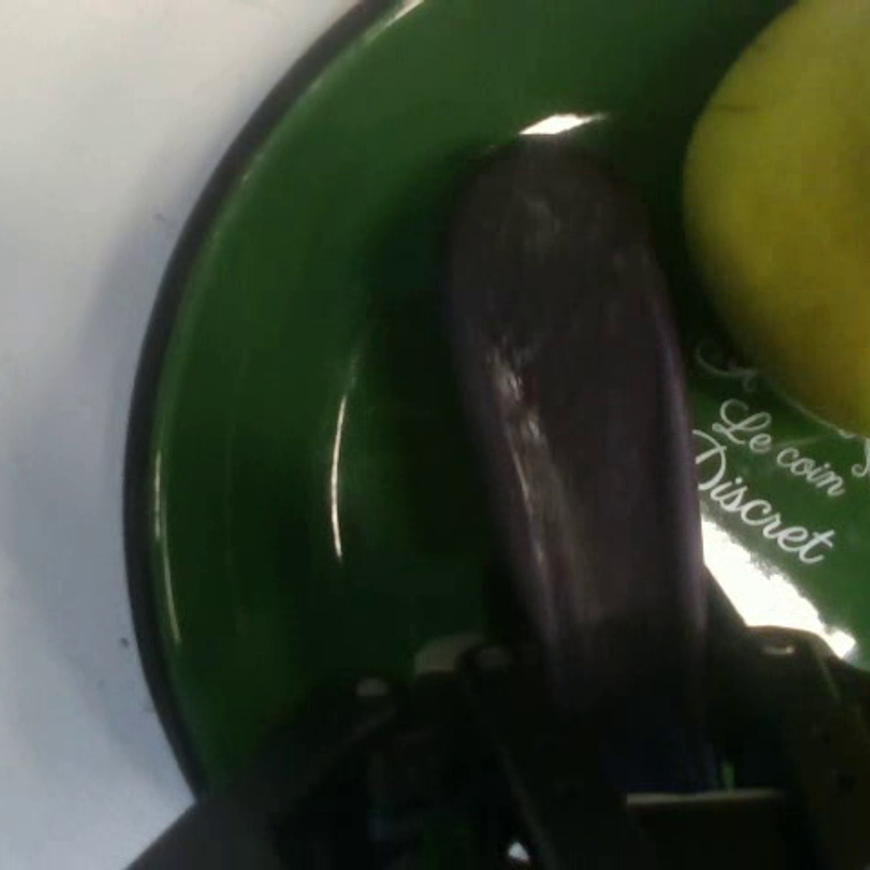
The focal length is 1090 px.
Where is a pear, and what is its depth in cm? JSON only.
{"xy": [849, 198], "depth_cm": 16.2}
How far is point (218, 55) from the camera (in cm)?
21.0
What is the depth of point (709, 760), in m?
0.150
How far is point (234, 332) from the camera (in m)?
0.194
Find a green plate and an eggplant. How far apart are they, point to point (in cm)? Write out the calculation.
Green plate: pixel (269, 454), depth ≈ 20.1 cm
Eggplant: pixel (579, 454), depth ≈ 15.5 cm
Gap across the image ≈ 4.9 cm
Depth gap = 20.1 − 15.5 = 4.6 cm
Total distance = √(gap across the image² + depth gap²) = √(4.9² + 4.6²) = 6.7 cm
